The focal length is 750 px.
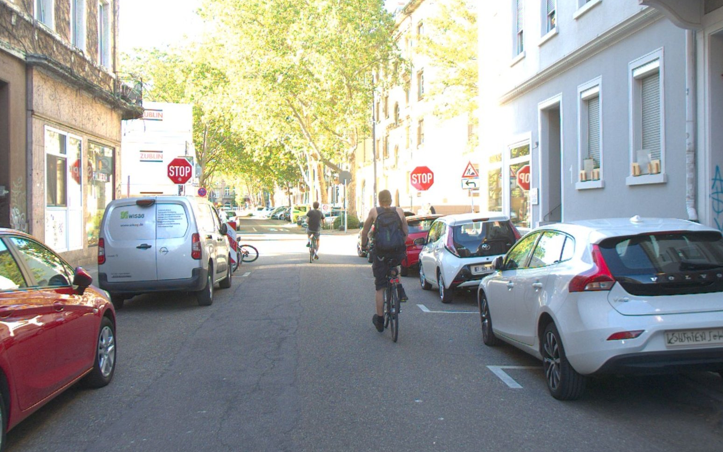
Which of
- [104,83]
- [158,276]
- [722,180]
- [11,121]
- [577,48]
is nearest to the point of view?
[722,180]

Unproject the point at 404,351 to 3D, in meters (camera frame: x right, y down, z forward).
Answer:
(0.49, 1.34, 8.53)

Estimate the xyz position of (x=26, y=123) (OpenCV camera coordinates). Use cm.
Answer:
(-716, -208, 1579)

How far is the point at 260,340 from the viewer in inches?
355

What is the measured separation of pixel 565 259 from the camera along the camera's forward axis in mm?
6344

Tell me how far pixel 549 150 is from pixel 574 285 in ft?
44.1

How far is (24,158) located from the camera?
1567cm

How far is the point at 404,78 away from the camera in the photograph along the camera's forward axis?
56.3 m

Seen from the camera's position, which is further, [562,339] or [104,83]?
[104,83]

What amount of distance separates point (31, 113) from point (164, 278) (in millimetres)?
6344

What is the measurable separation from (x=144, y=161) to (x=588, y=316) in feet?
164

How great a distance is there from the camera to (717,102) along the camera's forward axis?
1112 centimetres

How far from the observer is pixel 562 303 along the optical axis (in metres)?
6.34

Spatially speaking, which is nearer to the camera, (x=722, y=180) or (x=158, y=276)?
(x=722, y=180)

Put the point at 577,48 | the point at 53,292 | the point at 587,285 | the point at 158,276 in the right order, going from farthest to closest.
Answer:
the point at 577,48 → the point at 158,276 → the point at 587,285 → the point at 53,292

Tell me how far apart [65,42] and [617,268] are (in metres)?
16.0

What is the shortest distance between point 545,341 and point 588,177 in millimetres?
9831

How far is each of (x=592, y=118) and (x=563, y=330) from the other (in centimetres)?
1083

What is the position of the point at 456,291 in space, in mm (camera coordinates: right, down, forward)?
(1645, 1094, 13193)

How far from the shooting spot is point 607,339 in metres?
5.89

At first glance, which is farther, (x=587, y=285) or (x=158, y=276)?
(x=158, y=276)

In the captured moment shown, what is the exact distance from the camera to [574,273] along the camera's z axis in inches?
248

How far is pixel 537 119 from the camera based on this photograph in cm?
1946
